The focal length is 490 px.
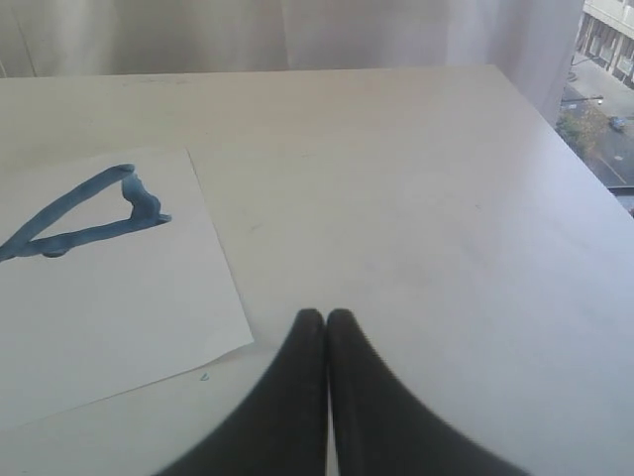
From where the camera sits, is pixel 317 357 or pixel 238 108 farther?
pixel 238 108

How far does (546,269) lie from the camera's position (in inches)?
13.83

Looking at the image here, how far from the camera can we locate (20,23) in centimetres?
76.5

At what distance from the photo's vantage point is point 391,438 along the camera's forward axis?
6.7cm

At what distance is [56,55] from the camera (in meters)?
0.783

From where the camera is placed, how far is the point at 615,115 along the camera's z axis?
2.410 meters

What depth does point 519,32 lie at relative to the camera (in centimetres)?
73.4

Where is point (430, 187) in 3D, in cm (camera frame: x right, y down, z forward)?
(10.4, -2.6, 44.2)

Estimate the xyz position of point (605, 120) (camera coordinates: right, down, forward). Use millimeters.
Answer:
(1397, -465, 2374)

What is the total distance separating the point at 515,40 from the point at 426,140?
0.342m

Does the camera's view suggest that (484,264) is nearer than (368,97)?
Yes

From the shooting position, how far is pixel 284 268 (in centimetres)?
35.8

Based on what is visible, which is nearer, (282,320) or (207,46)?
(282,320)

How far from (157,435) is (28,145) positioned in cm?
40.2

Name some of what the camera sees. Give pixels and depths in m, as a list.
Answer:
- triangle (84, 217): 0.416 m
- paper (120, 317): 0.322 m

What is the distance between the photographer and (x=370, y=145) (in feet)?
1.677

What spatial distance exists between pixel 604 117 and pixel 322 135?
2.360 m

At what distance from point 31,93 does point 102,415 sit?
53.5 centimetres
